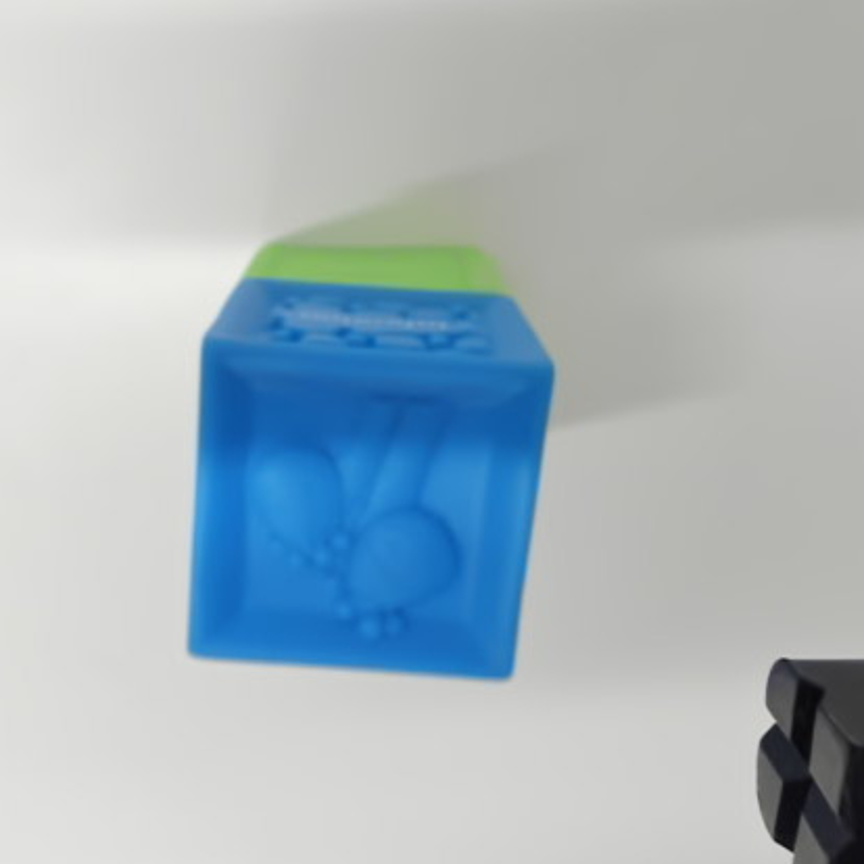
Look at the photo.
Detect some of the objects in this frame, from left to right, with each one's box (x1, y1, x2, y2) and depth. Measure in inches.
1. blue block: [190, 278, 553, 678], 6.5 in
2. green block: [246, 244, 509, 294], 9.4 in

